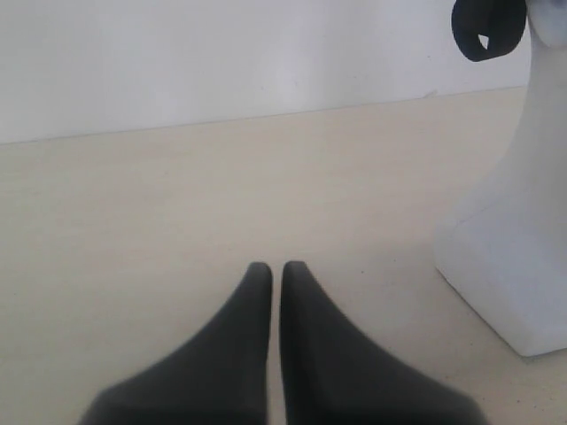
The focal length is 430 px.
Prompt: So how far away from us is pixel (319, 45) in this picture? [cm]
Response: 60

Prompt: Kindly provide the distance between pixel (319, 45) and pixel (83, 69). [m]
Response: 0.31

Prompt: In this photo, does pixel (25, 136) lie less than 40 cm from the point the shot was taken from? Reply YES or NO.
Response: NO.

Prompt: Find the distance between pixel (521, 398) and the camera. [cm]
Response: 23

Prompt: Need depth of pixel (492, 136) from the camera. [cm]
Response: 51

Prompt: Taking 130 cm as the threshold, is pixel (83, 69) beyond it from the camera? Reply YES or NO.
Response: NO.

